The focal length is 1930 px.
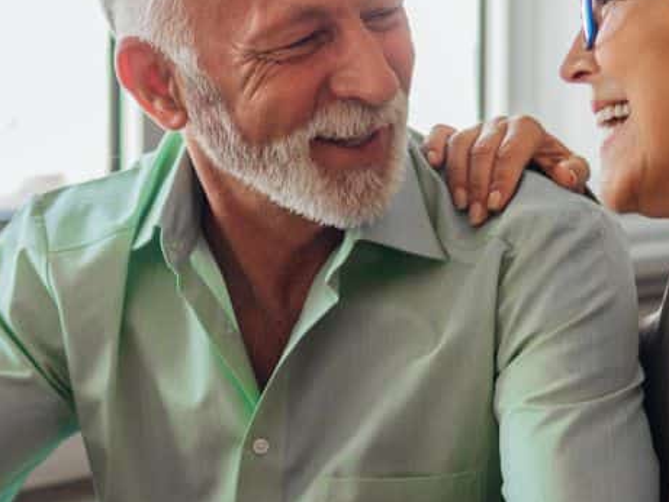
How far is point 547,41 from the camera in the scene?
13.3 feet

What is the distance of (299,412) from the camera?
73.7 inches

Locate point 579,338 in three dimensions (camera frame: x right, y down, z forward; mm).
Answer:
(228, 82, 1799)

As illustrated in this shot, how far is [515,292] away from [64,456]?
115 centimetres

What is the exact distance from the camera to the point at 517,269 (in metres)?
1.86

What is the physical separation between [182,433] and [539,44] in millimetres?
2308

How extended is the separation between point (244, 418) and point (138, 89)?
0.40 metres

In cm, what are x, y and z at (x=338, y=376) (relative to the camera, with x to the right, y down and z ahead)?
(0, 12, 188)

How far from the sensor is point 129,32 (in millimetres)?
2041

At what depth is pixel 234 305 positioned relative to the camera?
1959 millimetres

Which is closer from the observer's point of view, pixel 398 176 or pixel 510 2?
pixel 398 176

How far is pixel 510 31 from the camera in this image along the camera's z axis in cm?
402

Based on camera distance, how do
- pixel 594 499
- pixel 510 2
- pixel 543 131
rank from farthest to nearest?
pixel 510 2, pixel 543 131, pixel 594 499

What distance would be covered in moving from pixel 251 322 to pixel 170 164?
210 mm

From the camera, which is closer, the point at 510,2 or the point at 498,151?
the point at 498,151

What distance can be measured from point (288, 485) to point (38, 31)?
1.27 meters

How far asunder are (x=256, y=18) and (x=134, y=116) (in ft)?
3.66

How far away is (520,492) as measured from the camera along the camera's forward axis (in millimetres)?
1732

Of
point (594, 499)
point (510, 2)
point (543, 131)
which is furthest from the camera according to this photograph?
point (510, 2)

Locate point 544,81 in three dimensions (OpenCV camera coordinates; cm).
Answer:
(44, -35, 405)

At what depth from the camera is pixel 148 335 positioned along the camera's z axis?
6.34 feet

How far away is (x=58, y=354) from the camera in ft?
6.42

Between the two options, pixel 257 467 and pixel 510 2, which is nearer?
pixel 257 467
